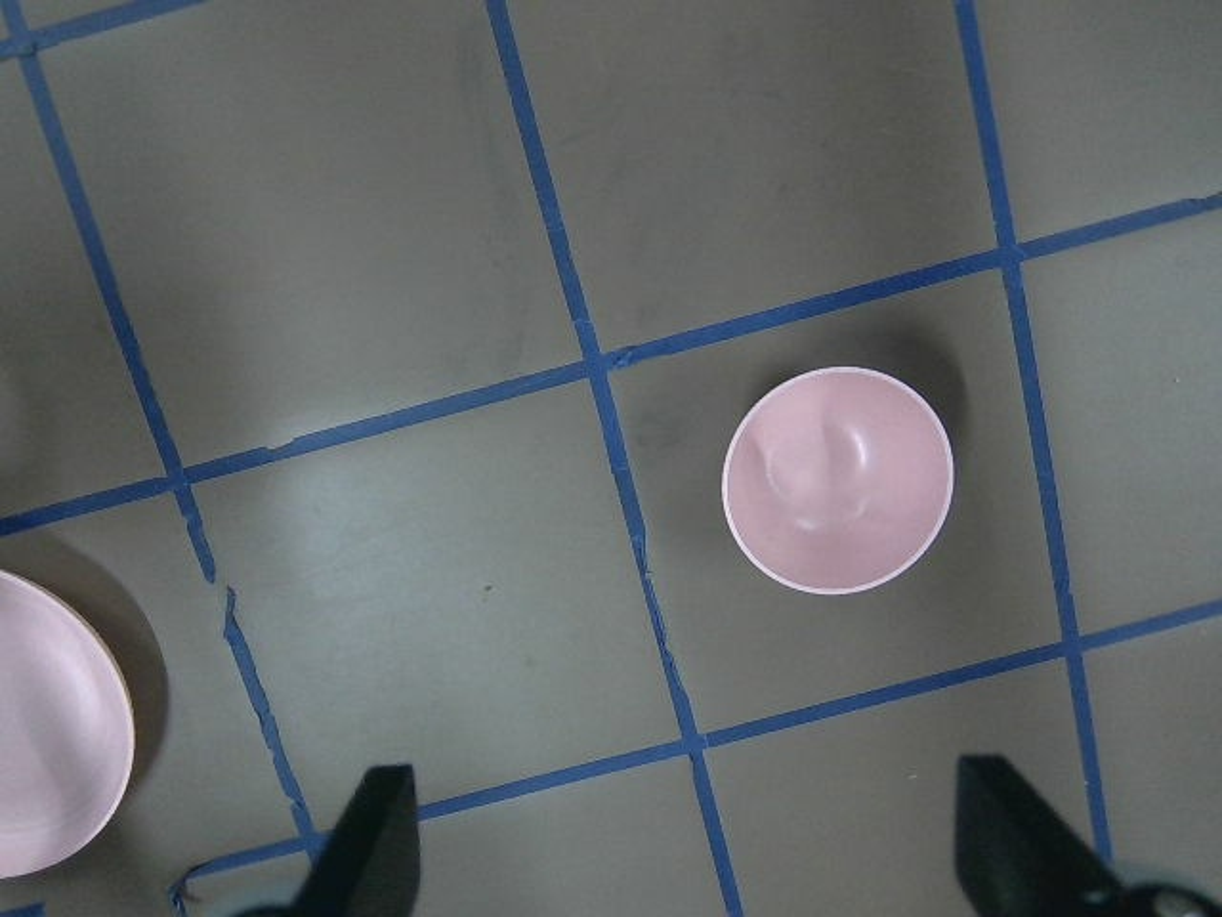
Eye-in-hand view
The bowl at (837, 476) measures 12 centimetres across.
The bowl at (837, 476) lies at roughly 51 centimetres from the camera.
